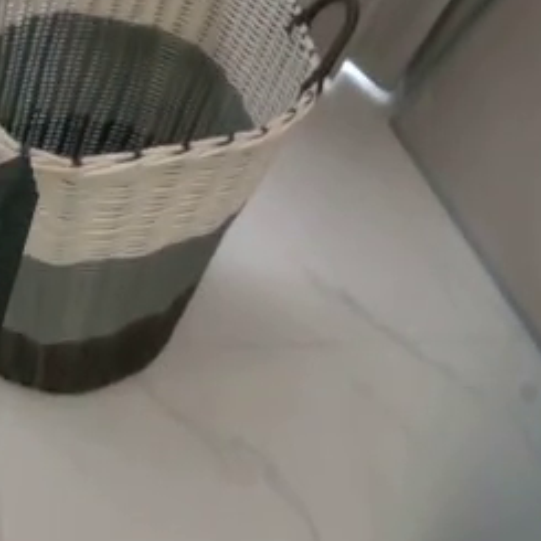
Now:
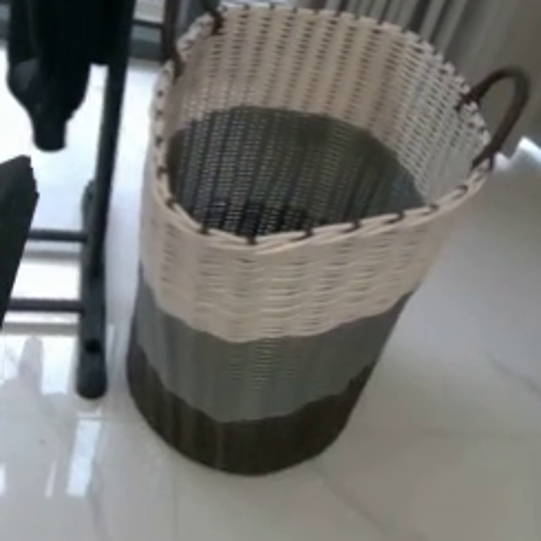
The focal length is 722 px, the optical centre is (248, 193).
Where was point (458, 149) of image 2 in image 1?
[287, 70]
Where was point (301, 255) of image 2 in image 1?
[128, 176]
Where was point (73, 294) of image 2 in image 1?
out of view
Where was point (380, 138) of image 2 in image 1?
[210, 54]
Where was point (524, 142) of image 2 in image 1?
[346, 64]
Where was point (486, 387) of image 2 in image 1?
[303, 299]
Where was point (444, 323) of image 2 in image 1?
[266, 238]
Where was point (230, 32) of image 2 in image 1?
out of view
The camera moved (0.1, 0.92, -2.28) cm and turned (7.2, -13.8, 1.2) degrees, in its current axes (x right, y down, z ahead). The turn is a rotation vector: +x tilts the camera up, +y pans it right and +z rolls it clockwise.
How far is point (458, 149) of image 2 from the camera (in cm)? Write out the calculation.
Match in image 1: (287, 70)
Lens distortion: small
Without the rotation = (287, 70) rotated by (-7.2, 13.8, -1.2) degrees = (464, 156)
Disparity in y = 156 − 149 = 7 px, too small to triangulate
Depth by eye ≈ 82.7 cm
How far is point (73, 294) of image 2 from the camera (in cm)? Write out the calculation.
Match in image 1: out of view, so can't triangulate
Depth by eye ≈ 110.4 cm
